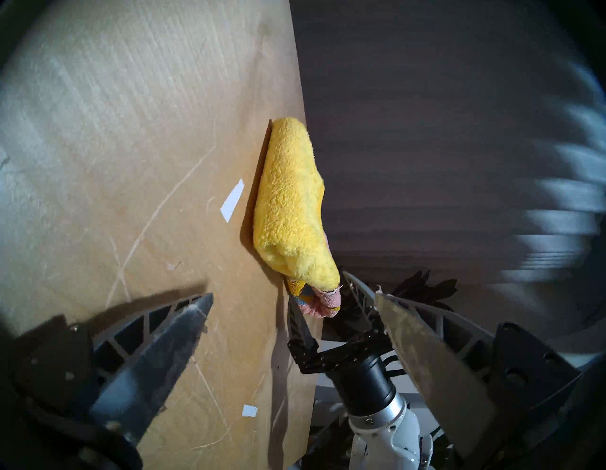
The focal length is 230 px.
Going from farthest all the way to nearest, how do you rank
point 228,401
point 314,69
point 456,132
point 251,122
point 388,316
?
1. point 456,132
2. point 314,69
3. point 251,122
4. point 228,401
5. point 388,316

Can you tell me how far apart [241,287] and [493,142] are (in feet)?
4.161

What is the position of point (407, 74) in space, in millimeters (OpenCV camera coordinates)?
(421, -616, 800)

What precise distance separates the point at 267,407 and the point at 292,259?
210 mm

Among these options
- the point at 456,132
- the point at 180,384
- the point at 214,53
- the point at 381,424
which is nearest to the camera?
the point at 180,384

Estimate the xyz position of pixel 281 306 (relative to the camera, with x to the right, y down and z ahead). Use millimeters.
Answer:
(-26, 106, 329)

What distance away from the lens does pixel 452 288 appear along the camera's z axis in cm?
133.3

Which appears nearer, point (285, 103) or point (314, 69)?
point (285, 103)

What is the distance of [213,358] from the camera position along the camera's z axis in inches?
6.31

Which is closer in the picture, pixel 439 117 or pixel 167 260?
pixel 167 260

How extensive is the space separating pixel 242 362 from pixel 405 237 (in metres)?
1.389

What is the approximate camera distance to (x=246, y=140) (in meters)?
0.208

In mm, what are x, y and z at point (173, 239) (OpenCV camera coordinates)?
(-69, 3, 123)

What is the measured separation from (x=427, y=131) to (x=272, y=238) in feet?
3.421

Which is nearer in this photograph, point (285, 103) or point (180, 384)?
point (180, 384)

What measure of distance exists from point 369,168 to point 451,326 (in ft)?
3.713

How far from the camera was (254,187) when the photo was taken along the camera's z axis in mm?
229

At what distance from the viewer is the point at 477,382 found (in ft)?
0.164

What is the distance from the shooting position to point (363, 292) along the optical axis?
0.278 metres

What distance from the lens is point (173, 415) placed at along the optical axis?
0.115 meters

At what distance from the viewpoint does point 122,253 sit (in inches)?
3.61

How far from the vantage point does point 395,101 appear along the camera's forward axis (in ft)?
2.891

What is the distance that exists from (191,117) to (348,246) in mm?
1454
